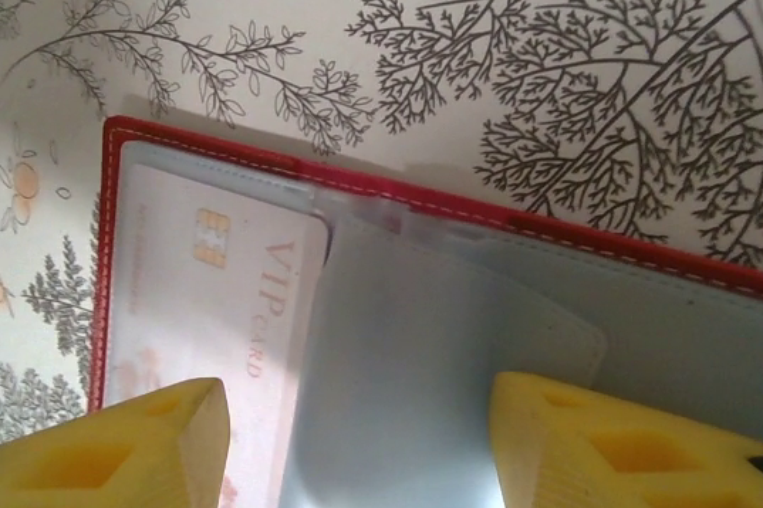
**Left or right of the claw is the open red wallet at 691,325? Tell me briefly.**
Right, judging by the image.

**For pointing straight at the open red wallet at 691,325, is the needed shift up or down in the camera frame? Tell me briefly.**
Nudge it up.

